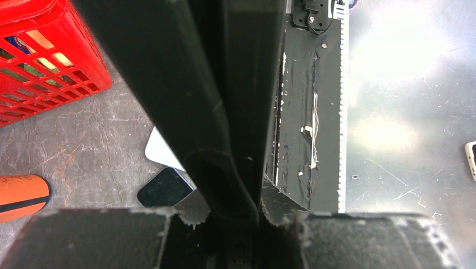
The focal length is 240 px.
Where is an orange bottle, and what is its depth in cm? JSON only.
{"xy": [25, 190], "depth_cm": 29.7}
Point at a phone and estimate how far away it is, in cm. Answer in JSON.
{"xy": [167, 188], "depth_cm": 36.9}
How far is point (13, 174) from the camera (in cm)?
34.2
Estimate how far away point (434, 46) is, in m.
0.50
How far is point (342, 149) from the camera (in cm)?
43.4
